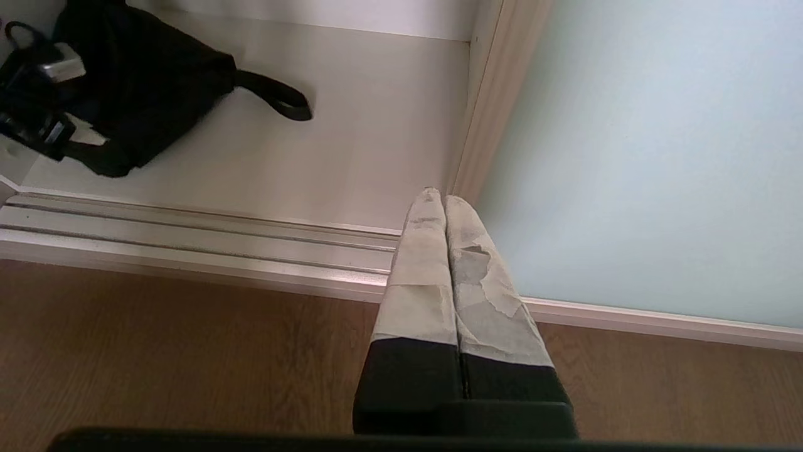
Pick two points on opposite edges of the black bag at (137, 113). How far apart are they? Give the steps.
Real span ≈ 29.2 cm
Opposite edges: (106, 176), (179, 30)
Apparent span = √((179 − 106)² + (176 − 30)²) = 163 px
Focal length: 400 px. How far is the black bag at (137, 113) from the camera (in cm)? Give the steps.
Distance = focal length × real span ÷ apparent span = 400 × 29.2 ÷ 163 = 71.7 cm
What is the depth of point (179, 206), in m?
0.684
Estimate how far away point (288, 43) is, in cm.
84.1
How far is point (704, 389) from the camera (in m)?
0.674
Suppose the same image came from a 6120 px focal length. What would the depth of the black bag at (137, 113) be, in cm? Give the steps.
Distance = focal length × real span ÷ apparent span = 6120 × 29.2 ÷ 163 = 1096.3 cm
